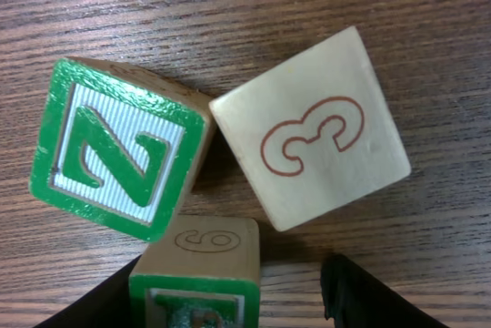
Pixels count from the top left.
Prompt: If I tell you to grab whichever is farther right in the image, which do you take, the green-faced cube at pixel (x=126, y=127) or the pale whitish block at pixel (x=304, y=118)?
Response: the pale whitish block

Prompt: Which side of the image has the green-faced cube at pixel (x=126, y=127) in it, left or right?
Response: left

